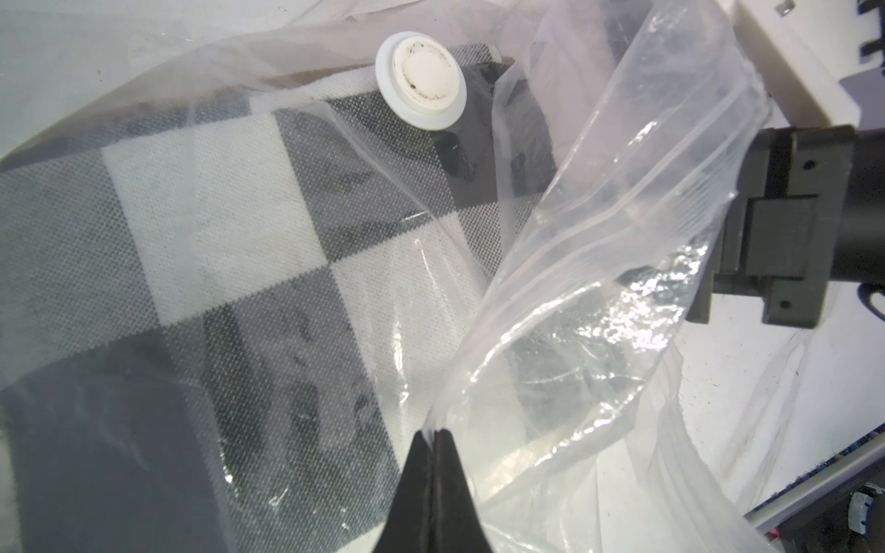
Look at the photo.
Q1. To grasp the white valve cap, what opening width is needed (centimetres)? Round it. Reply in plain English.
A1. Probably around 5 centimetres.

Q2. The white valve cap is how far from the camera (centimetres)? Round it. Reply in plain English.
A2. 17 centimetres from the camera.

